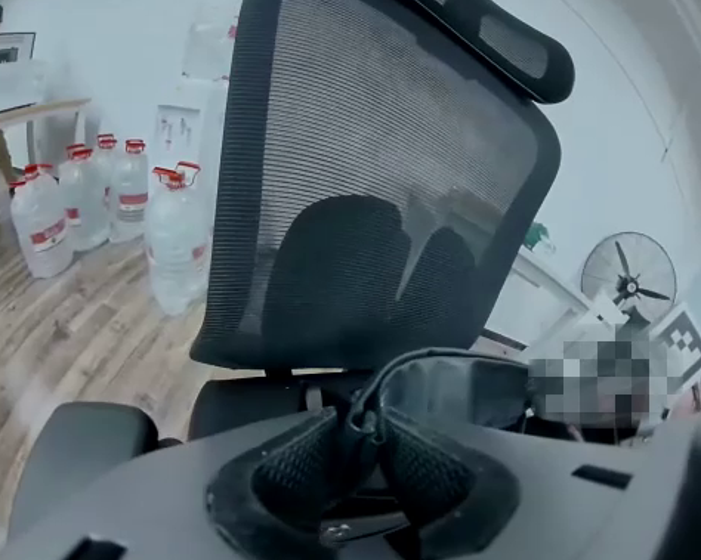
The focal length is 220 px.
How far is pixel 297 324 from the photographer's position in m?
0.27

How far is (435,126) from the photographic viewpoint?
0.820ft

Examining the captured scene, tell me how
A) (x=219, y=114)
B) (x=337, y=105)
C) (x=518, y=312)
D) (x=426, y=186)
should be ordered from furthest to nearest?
(x=518, y=312) > (x=219, y=114) > (x=426, y=186) > (x=337, y=105)

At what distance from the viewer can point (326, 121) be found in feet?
0.69

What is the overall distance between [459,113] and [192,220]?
96.4 cm

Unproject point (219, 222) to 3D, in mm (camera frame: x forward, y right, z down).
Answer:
(199, -127, -57)

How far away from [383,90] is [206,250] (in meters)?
0.98

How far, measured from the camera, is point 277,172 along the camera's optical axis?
8.23 inches

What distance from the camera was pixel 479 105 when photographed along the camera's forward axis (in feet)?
0.83

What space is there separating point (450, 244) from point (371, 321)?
16.1 cm

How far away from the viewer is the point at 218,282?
216mm

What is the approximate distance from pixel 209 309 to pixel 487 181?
0.43 metres

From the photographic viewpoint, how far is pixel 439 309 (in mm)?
338

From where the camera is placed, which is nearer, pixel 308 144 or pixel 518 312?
pixel 308 144

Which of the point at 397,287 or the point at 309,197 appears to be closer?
the point at 309,197

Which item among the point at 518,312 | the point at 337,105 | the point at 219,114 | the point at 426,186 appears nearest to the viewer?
the point at 337,105

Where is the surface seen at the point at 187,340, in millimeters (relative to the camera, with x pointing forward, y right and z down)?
(833, -713, 254)

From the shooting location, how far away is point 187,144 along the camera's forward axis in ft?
2.61

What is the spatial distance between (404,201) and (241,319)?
24.1cm

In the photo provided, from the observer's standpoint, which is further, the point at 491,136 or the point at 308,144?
the point at 491,136

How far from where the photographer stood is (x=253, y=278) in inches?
9.04

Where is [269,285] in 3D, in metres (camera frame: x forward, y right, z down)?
(0.241, -0.089, 0.006)

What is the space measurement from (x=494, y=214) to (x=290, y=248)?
13.02 inches
